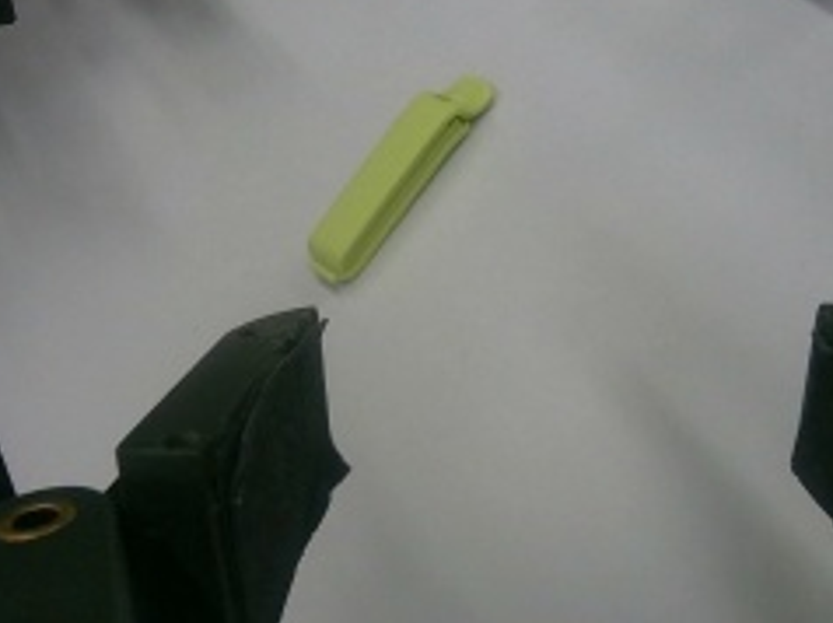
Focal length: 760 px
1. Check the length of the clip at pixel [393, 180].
around 7.0 centimetres
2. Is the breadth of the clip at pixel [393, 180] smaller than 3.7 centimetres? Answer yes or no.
yes
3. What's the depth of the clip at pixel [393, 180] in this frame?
I'd estimate 19.3 centimetres.
